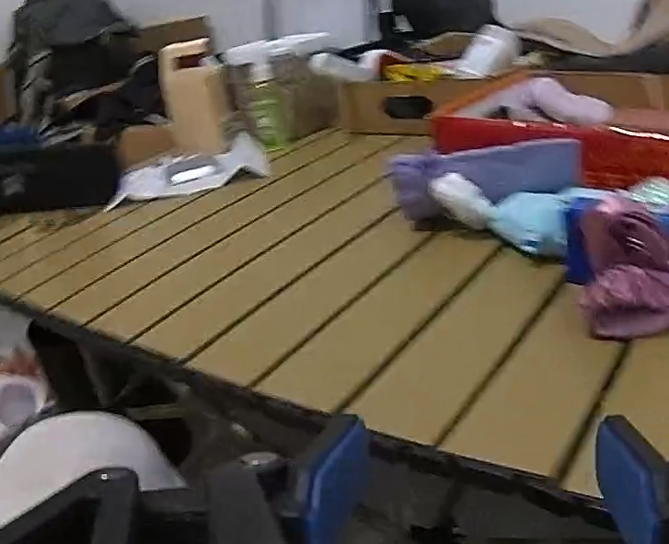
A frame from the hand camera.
Estimate the camera's range to the spot at 394,245. Tell me briefly.
Answer: The distance between the lens and the spot at 394,245 is 20.7in.
how far apart the spot at 337,221 and the spot at 354,287
Tell me briefly.
Answer: The distance separating the spot at 337,221 and the spot at 354,287 is roughly 5.2in.
Checking: how far is the spot at 354,287 from my camera right now? Tell me briefly.
Answer: The camera is separated from the spot at 354,287 by 18.5in.
The spot at 93,49: less than 160in from camera? Yes or no?
Answer: Yes
